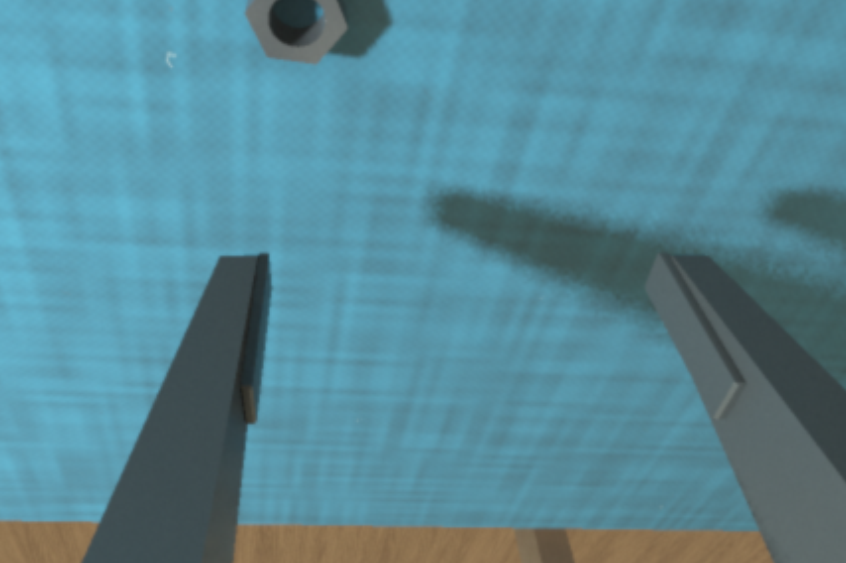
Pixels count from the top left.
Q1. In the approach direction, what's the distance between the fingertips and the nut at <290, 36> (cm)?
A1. 3.2 centimeters along the approach axis.

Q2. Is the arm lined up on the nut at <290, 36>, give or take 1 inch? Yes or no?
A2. No.

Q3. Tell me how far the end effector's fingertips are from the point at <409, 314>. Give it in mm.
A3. Approximately 68 millimeters.

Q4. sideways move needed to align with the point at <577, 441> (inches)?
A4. Maybe 2.3 inches right.

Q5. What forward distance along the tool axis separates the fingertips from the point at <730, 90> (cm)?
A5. 3.9 centimeters ahead.

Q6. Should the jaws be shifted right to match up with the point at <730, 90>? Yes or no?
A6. Yes.

